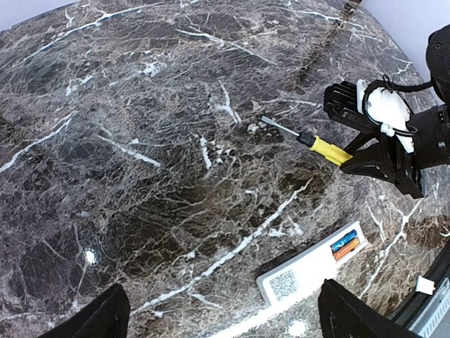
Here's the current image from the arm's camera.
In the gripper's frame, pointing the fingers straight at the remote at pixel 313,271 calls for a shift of 98 millimetres right and 107 millimetres down.
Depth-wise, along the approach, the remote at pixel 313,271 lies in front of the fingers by 105 millimetres.
